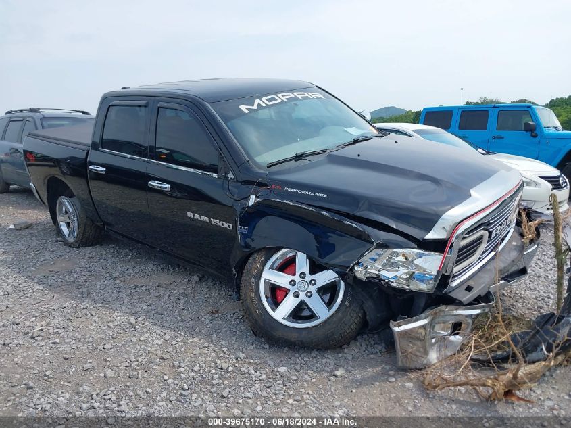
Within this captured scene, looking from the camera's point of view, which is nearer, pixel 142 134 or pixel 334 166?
pixel 334 166

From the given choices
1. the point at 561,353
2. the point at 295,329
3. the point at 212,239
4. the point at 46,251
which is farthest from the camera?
the point at 46,251

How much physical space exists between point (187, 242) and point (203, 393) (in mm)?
1474

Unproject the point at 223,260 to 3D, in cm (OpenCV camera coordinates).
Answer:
(-50, 37, 392)

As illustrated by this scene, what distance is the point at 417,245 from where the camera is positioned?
2871 millimetres

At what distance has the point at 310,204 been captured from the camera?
3219mm

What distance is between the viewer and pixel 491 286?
10.3 feet

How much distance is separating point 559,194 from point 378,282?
519 cm

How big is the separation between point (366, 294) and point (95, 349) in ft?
6.77

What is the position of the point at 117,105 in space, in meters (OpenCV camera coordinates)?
(-1.67, -1.09, 4.90)

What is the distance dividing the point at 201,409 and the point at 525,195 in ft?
17.1

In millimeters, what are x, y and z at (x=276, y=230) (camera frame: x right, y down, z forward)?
(-59, 109, 3293)

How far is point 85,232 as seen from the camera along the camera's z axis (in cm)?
586

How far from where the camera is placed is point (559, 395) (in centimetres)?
274

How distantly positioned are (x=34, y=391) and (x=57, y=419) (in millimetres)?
419

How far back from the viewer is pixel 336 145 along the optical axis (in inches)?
162

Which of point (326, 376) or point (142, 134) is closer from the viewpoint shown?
point (326, 376)

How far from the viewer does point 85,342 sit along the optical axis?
3.78 meters

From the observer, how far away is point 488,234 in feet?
10.7

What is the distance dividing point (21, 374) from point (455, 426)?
9.34ft

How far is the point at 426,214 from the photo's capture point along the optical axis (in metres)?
2.91

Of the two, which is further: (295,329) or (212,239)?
(212,239)

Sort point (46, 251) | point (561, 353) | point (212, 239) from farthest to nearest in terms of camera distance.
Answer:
point (46, 251) > point (212, 239) > point (561, 353)
